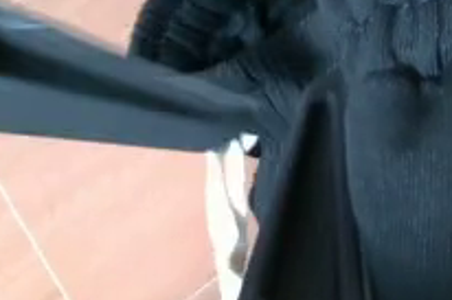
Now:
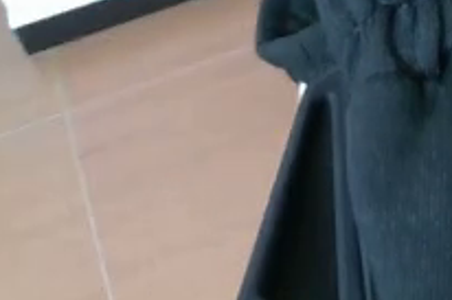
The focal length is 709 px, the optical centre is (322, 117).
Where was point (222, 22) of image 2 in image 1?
out of view
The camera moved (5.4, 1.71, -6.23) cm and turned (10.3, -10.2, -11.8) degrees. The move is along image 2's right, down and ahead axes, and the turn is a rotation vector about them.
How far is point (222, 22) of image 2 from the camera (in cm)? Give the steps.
In image 1: out of view, so can't triangulate
Estimated depth ≈ 190.7 cm
